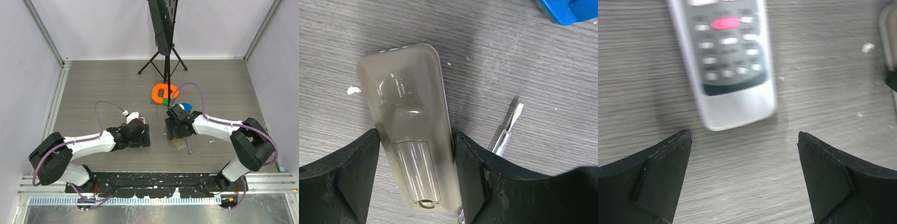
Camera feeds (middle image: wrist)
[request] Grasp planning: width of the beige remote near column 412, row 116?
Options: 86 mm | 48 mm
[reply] 48 mm
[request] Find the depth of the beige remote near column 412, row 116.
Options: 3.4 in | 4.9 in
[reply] 4.9 in
